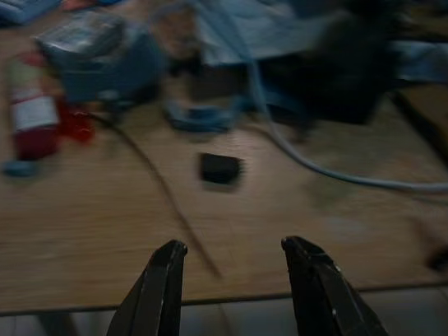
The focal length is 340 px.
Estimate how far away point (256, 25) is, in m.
0.26
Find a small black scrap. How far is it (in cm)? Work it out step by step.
Position in the image: (219, 168)
Edge pixels: (198, 166), (241, 173)
Apparent size = sqrt((241 - 198)^2 + (173 - 166)^2) = 44 px
Real size: about 3.1 cm
Depth = focal length * real size / apparent size = 340 * 3.1 / 44 = 24.0 cm
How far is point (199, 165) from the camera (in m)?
0.24
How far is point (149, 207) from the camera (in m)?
0.23
